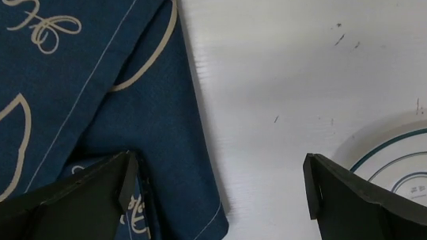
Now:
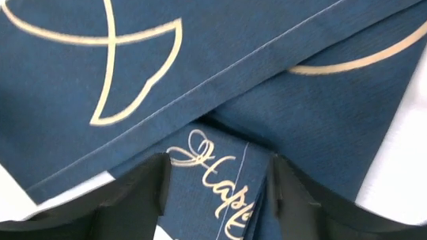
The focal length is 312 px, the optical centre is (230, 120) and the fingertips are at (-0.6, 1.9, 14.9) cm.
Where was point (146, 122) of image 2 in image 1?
[33, 181]
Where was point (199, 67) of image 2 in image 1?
[52, 120]
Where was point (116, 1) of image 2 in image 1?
out of view
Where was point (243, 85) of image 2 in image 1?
[88, 115]
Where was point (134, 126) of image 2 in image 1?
[26, 189]
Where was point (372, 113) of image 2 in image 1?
[174, 89]
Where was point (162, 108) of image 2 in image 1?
[40, 163]
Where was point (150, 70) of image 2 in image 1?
[17, 141]
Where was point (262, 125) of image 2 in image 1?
[117, 137]
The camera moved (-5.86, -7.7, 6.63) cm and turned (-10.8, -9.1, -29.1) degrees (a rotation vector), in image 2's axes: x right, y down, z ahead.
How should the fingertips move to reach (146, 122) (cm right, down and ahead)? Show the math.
In image 1: (33, 181)
Lens distortion: small
Corrected for the turn = (33, 181) rotated by (10.8, 9.1, 29.1) degrees = (103, 38)
Disparity in y = 38 - 122 = -84 px
Pixels from centre = 38 - 120 = -82 px
Depth = (focal length * move down - pixels from centre * move ahead) / disparity = (312 * (-7.7) - (-82) * 6.63) / (-84) = (-2402.4 - (-543.66)) / (-84) = -1858.74 / (-84) = 22.1 cm
Right of the camera = (x - centre x) * depth / focal length = (146 - 230) * 22.1 / 312 = -6.0 cm
Down from the camera = (y - centre y) * depth / focal length = (122 - 120) * 22.1 / 312 = 0.1 cm
From the fingertips = (right, down, depth) - fingertips = (-6.0, 0.1, 22.1) - (-0.6, 1.9, 14.9) = (-5.4, -1.8, 7.2) cm
Is that point where the fingertips would close? no
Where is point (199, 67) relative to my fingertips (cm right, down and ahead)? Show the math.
In image 1: (52, 120)
Lens distortion: small
Corrected for the turn = (52, 120) rotated by (10.8, 9.1, 29.1) degrees = (141, -8)
Disparity in y = -8 - 67 = -75 px
Pixels from centre = -8 - 120 = -128 px
Depth = (focal length * move down - pixels from centre * move ahead) / disparity = (312 * (-7.7) - (-128) * 6.63) / (-75) = (-2402.4 - (-848.64)) / (-75) = -1553.76 / (-75) = 20.7 cm
Right of the camera = (x - centre x) * depth / focal length = (199 - 230) * 20.7 / 312 = -2.1 cm
Down from the camera = (y - centre y) * depth / focal length = (67 - 120) * 20.7 / 312 = -3.5 cm
From the fingertips = (right, down, depth) - fingertips = (-2.1, -3.5, 20.7) - (-0.6, 1.9, 14.9) = (-1.5, -5.4, 5.8) cm
Is that point where the fingertips would close? no
